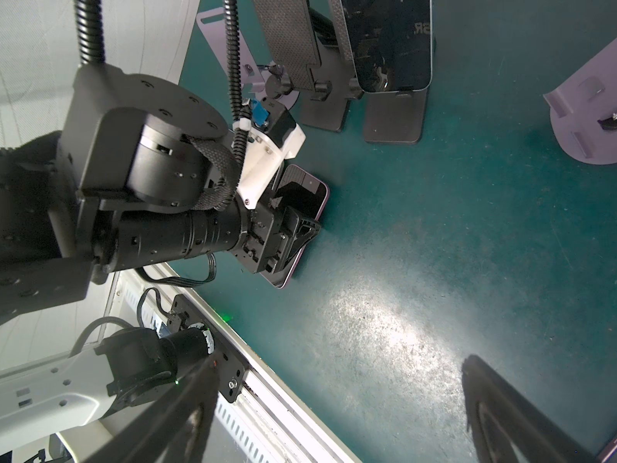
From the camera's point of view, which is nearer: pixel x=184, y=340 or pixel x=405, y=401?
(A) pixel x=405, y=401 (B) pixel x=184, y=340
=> A
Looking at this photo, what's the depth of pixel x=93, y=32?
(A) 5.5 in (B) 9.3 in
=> A
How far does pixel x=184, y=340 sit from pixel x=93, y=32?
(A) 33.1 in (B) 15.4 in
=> B
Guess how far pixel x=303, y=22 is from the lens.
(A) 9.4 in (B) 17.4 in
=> A
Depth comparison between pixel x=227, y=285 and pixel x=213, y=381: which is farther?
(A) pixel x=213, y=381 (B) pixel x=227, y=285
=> B
